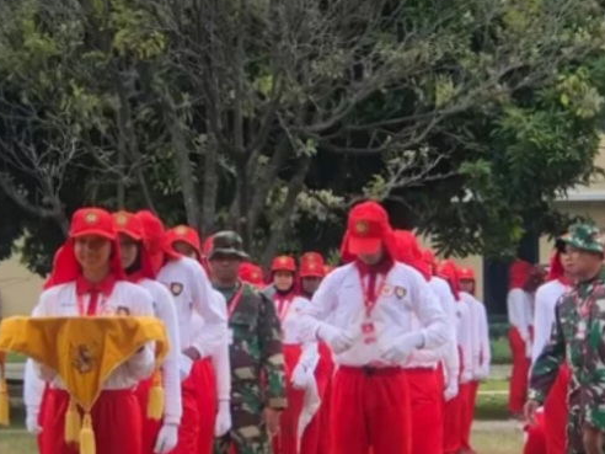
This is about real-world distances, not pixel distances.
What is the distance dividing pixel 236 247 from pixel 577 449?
8.53ft

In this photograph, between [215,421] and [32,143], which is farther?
[32,143]

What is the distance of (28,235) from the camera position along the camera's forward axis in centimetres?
2837

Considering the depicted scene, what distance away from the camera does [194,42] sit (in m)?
20.5

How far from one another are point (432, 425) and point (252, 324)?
1.76m

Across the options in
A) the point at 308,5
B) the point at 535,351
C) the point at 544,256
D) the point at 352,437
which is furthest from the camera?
the point at 544,256

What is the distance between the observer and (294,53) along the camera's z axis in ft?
66.1

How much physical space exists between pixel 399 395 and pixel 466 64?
11.7 meters

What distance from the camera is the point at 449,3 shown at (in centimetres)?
2277

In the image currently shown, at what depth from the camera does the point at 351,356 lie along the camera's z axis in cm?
1107

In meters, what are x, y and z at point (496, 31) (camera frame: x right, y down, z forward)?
(2.22, -2.25, 22.90)

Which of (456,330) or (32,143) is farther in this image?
(32,143)

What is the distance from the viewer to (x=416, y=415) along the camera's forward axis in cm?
1167

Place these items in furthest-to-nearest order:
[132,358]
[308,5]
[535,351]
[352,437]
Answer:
[308,5] > [535,351] > [352,437] > [132,358]

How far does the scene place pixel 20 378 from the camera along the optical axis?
3589 cm

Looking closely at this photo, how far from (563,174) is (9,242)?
8.02 metres

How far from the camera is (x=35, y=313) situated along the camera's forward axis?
9.36 m

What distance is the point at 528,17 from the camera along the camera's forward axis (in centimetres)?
2227

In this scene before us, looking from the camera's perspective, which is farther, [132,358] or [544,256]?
[544,256]

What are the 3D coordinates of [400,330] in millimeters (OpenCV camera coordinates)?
(545, 577, 11118)

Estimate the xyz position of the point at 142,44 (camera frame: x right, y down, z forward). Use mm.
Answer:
(-1648, -1871, 20305)

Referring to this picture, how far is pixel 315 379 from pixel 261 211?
566cm

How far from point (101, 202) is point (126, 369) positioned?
16017 millimetres
